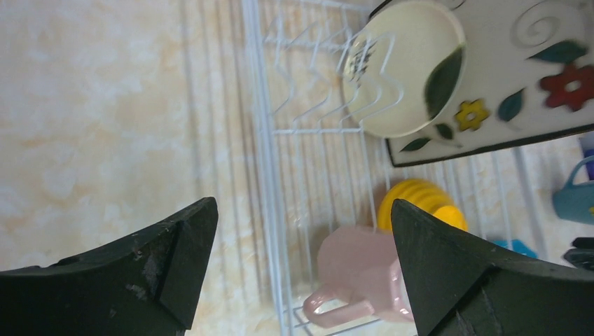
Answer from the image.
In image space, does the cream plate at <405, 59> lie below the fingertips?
No.

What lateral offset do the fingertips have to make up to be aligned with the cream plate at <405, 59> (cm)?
Roughly 12.0 cm right.

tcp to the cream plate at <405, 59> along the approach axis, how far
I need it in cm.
24.1 cm more.

